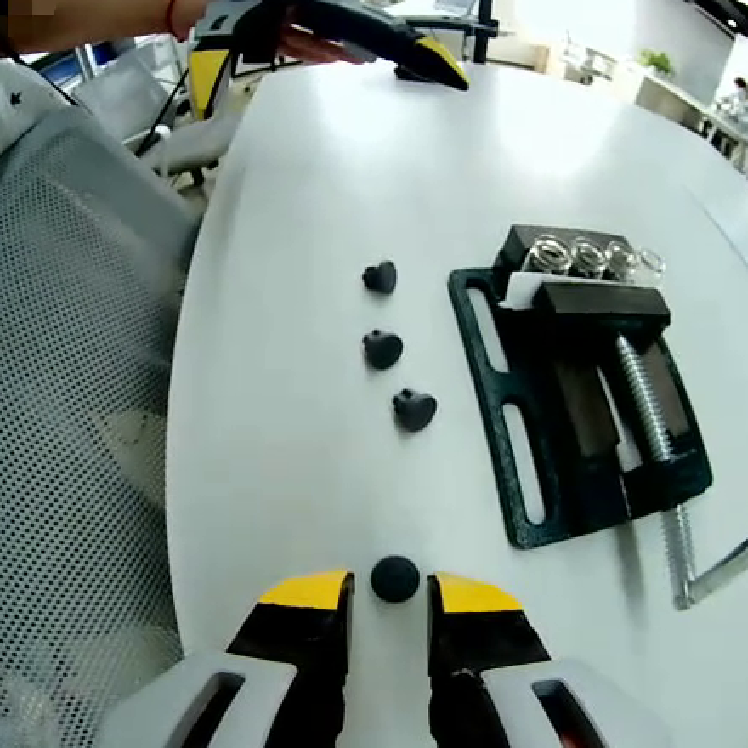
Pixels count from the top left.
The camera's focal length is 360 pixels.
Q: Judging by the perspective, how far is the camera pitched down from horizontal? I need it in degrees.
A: 62
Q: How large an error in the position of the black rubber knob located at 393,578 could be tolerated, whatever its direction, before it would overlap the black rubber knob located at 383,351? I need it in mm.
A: 85
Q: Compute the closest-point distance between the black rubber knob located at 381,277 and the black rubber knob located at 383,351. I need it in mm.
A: 29
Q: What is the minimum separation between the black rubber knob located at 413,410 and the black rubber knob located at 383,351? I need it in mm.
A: 16
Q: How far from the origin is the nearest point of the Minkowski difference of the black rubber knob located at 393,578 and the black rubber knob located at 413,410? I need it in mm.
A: 53
